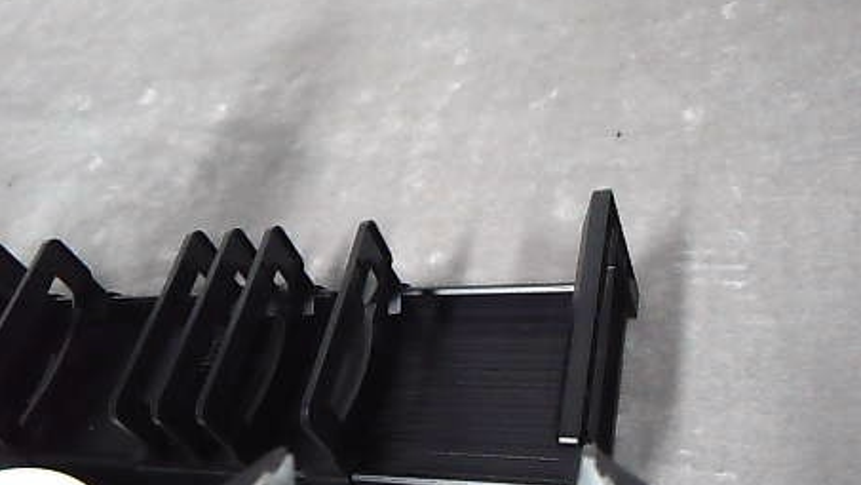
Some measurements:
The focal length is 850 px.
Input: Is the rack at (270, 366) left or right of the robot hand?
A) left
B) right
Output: A
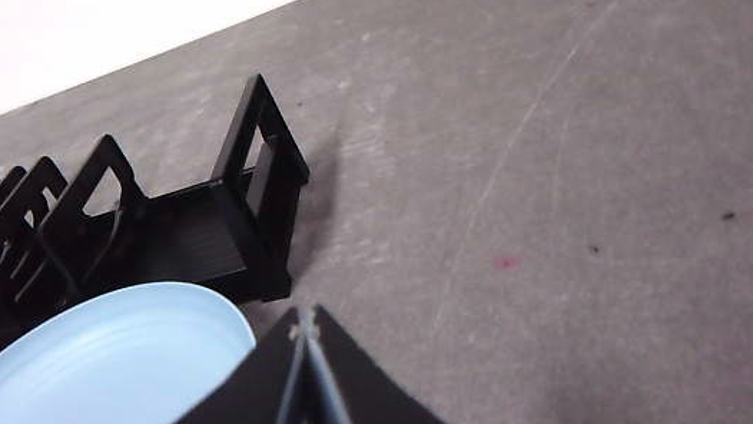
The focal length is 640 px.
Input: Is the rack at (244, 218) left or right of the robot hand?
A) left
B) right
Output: A
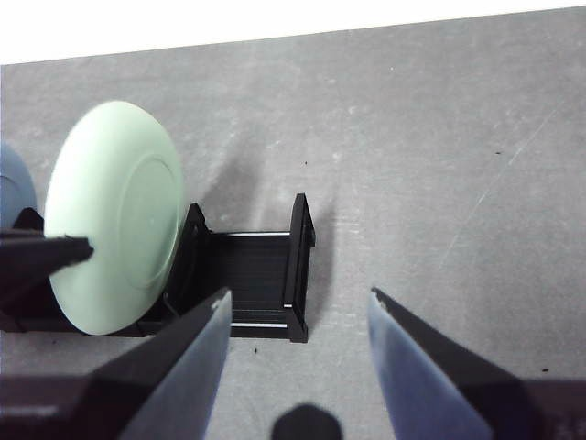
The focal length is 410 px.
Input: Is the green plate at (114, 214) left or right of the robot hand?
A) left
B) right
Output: A
